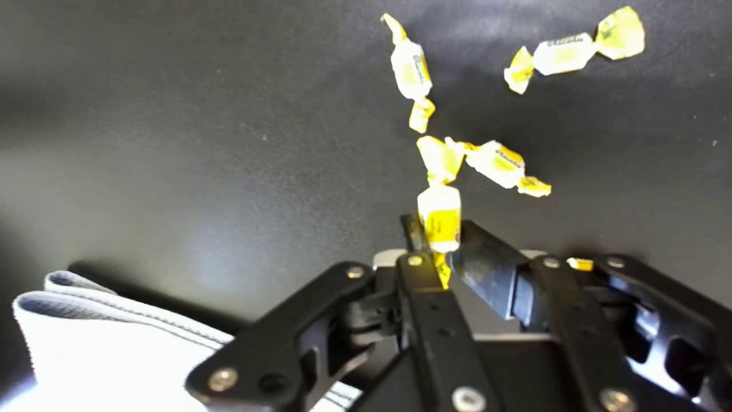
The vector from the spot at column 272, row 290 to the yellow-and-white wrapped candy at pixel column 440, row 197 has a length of 17.0 cm.
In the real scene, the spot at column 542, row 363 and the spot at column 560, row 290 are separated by 2.4 cm, point to point.
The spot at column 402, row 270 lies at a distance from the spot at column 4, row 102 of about 33.1 cm.
